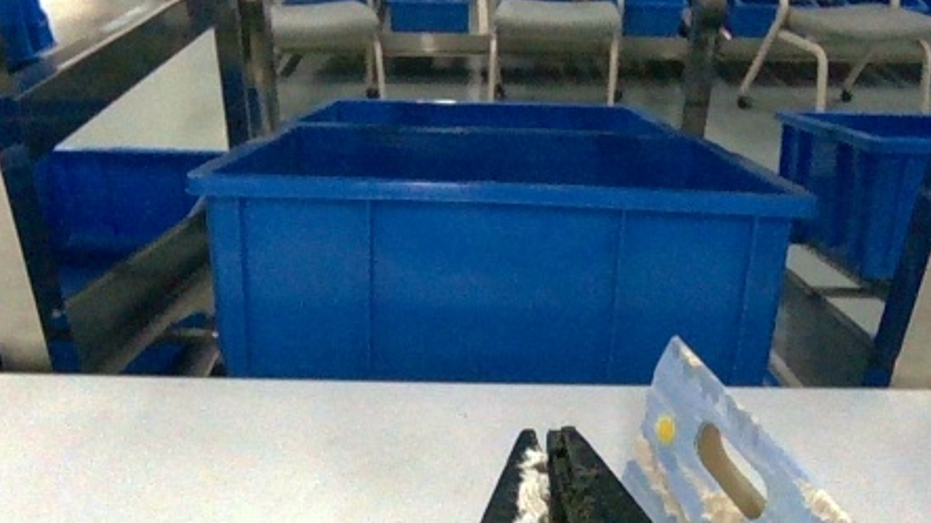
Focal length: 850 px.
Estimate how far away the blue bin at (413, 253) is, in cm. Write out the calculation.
Physical span ≈ 44.0 cm
Edges: (213, 249), (783, 261)
Span in pixels = √((783 - 213)² + (261 - 249)²) = 570 px
Depth = focal length · physical span / span in pixels = 850 · 44.0 / 570 = 65.6 cm
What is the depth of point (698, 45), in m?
1.211
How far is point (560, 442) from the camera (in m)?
0.100
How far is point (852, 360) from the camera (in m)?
0.703
